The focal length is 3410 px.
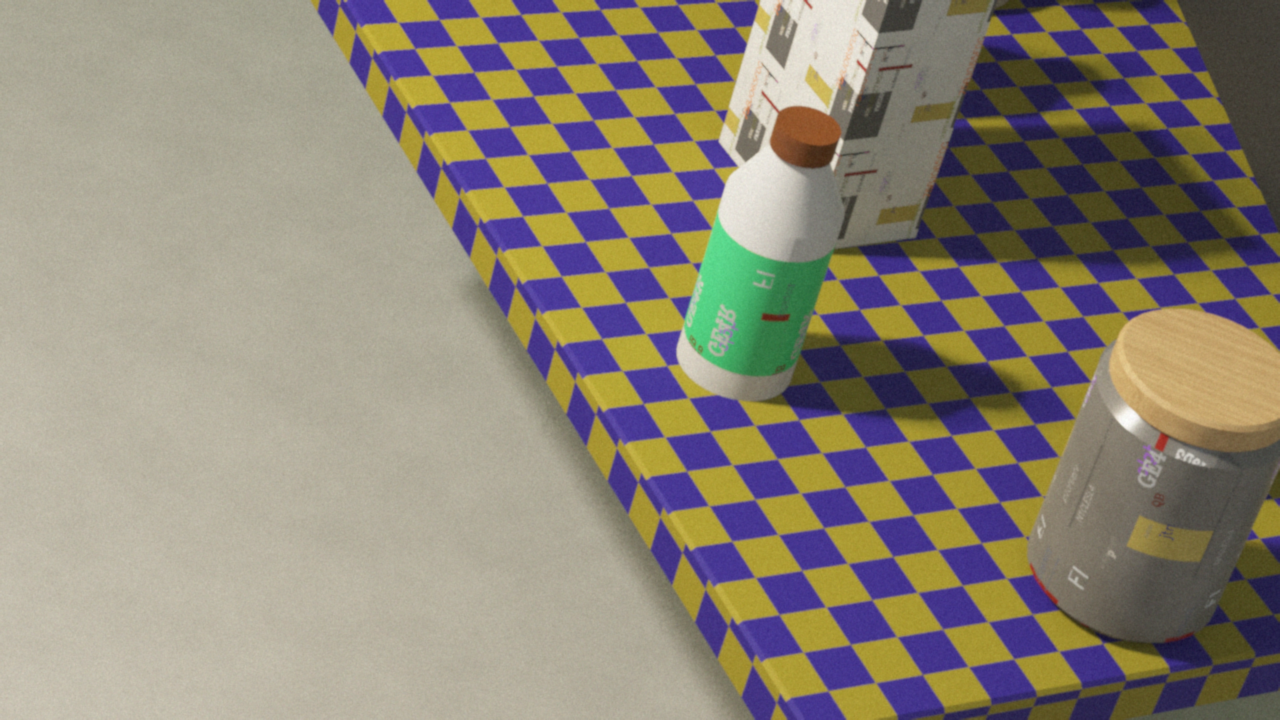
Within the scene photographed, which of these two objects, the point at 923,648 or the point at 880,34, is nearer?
the point at 923,648

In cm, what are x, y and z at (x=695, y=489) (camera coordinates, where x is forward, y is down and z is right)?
(152.7, 5.8, 2.5)

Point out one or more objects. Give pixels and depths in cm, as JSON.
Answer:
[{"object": "bottle", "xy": [765, 262], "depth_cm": 153.6}]

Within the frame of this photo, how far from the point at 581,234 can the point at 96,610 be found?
71.1cm

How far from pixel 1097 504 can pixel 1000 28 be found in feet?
1.61

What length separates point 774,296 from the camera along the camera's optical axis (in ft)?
5.08

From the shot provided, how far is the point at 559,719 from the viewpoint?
2.27 metres

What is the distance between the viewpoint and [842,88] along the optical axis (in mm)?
1642

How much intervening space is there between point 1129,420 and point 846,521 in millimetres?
149

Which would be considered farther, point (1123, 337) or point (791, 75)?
point (791, 75)

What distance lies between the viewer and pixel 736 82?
67.91 inches

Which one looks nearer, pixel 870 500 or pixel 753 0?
pixel 870 500

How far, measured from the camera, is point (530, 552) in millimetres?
2390

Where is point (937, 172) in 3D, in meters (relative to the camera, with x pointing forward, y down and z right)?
(1.696, -0.093, 0.148)

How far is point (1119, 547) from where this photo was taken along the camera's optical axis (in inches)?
58.21

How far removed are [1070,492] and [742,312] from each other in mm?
174

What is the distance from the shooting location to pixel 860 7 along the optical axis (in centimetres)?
161.9

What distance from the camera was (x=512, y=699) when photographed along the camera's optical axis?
7.450ft
